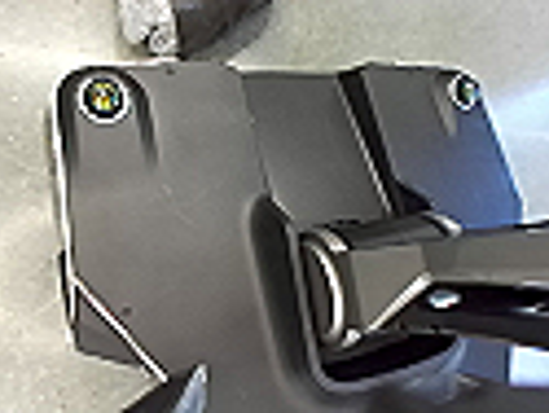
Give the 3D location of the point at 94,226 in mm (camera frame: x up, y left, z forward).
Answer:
(-21, 191, 414)

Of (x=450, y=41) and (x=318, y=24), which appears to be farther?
(x=450, y=41)

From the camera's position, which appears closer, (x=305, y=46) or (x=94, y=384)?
(x=94, y=384)

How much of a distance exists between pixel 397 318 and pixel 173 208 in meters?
0.26

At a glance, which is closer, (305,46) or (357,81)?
(357,81)

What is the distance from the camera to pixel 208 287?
0.43m

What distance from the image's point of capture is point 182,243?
17.23 inches

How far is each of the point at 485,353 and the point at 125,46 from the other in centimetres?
79.6

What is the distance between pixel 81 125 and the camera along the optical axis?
434 mm

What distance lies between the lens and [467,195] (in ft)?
2.02

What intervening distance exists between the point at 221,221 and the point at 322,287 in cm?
13.7

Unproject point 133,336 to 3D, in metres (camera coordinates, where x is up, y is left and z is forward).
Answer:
(-0.131, 0.142, 0.397)

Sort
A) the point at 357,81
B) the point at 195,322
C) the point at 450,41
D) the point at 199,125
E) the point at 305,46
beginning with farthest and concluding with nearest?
1. the point at 450,41
2. the point at 305,46
3. the point at 357,81
4. the point at 199,125
5. the point at 195,322

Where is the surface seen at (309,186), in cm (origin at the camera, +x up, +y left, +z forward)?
(2.7, -4.8, 54.8)

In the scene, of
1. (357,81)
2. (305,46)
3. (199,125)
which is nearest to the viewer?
(199,125)

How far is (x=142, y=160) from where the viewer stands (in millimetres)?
449

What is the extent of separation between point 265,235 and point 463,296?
0.21 m

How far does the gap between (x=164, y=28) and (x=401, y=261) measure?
549mm

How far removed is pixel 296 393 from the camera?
0.42 metres

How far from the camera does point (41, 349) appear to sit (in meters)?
0.64

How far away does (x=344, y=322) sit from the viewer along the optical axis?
0.39m

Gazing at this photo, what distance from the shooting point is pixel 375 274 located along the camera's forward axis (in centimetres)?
36.6

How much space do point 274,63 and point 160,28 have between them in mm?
289
